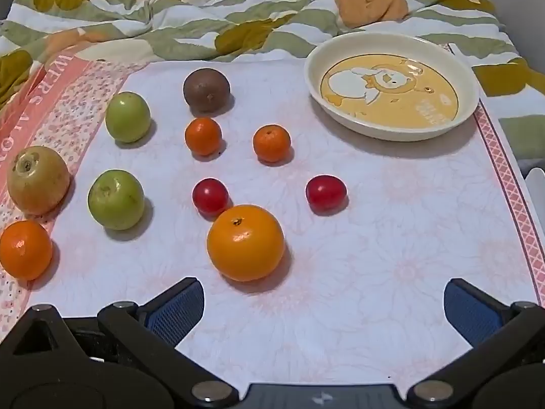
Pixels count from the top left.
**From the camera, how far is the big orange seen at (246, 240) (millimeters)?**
261 millimeters

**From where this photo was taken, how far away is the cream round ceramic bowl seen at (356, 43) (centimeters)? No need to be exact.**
46 centimeters

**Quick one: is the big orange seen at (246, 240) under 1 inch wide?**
No

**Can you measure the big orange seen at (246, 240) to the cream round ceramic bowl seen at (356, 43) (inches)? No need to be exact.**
13 inches

